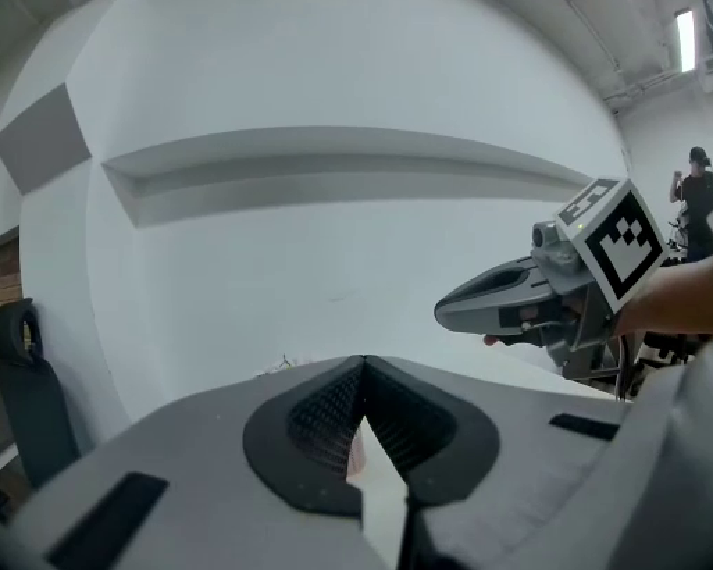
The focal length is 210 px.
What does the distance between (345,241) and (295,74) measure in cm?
46.7

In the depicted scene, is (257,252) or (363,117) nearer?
(363,117)

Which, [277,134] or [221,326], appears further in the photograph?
[221,326]

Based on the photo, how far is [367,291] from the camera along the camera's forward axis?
63.5 centimetres

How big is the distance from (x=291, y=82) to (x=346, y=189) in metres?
0.325

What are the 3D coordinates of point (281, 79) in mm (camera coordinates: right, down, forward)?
(-186, -477, 344)

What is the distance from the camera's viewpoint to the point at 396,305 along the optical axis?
2.181ft

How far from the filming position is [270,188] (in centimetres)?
52.5

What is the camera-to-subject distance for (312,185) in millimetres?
553

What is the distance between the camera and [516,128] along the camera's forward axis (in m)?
0.533

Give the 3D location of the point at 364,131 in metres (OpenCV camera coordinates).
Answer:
(0.018, -0.373, 0.429)

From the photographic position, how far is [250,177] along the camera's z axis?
1.660ft

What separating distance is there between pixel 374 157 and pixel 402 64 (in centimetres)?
30.3

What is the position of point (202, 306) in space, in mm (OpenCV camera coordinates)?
(-429, 70, 518)

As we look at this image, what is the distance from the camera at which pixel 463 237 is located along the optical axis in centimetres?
70.5

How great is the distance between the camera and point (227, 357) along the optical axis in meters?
0.552

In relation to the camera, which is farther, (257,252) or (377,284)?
(377,284)

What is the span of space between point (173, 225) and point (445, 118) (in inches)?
32.81

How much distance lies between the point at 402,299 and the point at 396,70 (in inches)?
27.53

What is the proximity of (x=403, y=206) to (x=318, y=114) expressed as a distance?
0.373m

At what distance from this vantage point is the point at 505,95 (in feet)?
1.659
